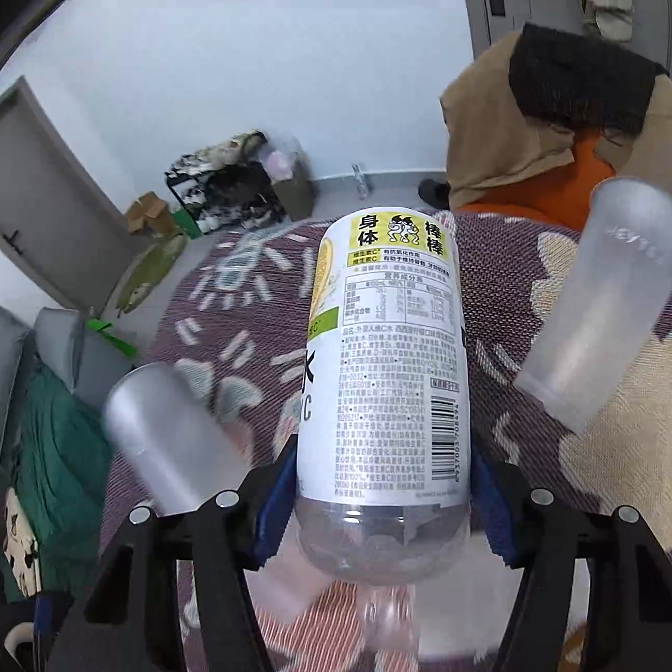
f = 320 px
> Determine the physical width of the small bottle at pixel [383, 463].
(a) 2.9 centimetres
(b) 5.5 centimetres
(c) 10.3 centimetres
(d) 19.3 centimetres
(b) 5.5 centimetres
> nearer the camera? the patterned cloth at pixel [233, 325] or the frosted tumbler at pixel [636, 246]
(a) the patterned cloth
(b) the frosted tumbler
(b) the frosted tumbler
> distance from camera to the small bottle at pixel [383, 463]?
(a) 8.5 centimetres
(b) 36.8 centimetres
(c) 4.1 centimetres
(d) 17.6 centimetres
(a) 8.5 centimetres
